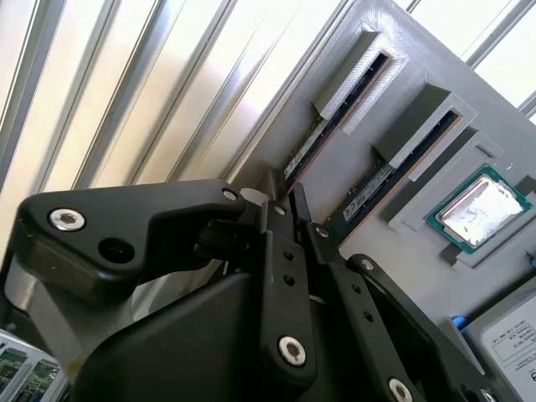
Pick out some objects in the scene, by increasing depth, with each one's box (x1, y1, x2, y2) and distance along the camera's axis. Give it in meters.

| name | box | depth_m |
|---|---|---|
| green CPU processor | [426, 164, 533, 254] | 0.156 |
| green circuit board | [14, 359, 59, 402] | 0.197 |
| blue plastic part | [451, 315, 469, 330] | 0.207 |

